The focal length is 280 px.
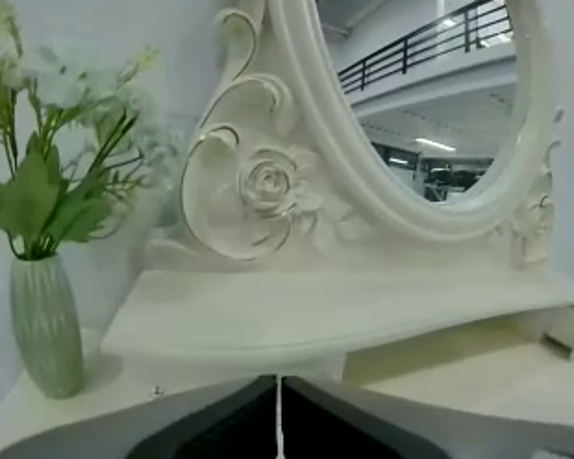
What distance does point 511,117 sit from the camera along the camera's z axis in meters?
0.432

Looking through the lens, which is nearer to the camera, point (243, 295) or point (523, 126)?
point (243, 295)

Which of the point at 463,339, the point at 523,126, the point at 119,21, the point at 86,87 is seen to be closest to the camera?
the point at 86,87

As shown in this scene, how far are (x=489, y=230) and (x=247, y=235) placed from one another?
373 mm

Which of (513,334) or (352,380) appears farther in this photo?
(513,334)

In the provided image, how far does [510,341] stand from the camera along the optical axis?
35.7 cm

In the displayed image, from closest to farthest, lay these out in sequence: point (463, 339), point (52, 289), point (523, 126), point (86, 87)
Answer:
point (86, 87) → point (52, 289) → point (463, 339) → point (523, 126)

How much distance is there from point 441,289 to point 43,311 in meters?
0.398

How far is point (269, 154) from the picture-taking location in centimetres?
27.4

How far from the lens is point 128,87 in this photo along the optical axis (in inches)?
6.28

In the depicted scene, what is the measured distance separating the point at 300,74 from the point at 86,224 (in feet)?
0.780

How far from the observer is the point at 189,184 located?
25.9cm

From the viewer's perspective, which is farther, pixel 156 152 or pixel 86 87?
pixel 156 152

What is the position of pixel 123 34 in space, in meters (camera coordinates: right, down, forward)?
(-0.180, -0.220, 0.249)

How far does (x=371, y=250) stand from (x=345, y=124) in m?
0.156

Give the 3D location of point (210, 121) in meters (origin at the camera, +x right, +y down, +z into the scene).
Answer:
(-0.074, -0.105, 0.256)

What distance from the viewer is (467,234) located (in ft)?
1.208

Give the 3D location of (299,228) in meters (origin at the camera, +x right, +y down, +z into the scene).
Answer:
(0.013, -0.001, 0.305)

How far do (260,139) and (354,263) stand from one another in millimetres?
185

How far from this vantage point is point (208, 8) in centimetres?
26.5

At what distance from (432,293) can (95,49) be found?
0.471 meters

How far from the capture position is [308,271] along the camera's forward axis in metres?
0.320

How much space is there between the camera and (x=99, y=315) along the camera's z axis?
11.11 inches
